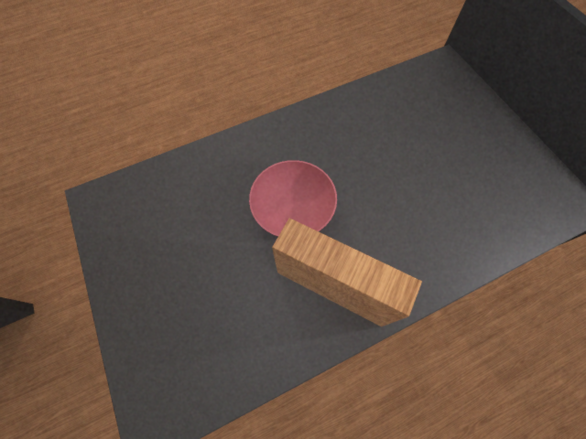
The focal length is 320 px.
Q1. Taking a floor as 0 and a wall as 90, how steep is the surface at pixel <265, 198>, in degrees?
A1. 37

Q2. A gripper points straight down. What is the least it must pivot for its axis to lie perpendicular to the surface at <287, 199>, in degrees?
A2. 0

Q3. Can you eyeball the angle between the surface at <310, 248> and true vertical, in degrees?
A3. 90

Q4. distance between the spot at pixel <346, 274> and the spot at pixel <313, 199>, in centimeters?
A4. 24

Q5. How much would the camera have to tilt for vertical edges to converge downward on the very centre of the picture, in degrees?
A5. 23

